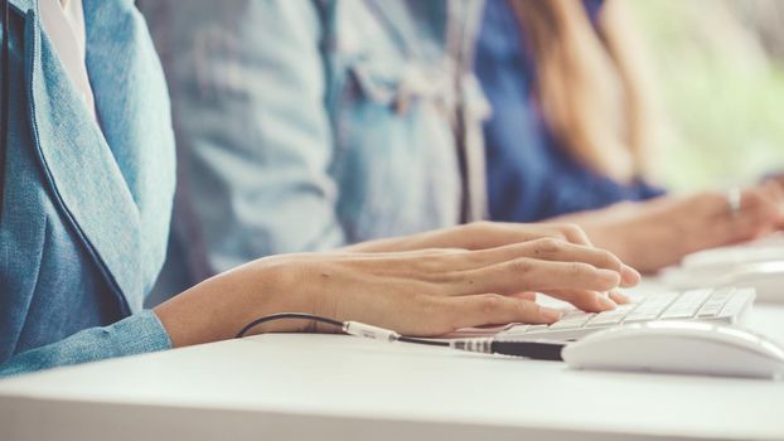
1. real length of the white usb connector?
My estimate is 3 centimetres.
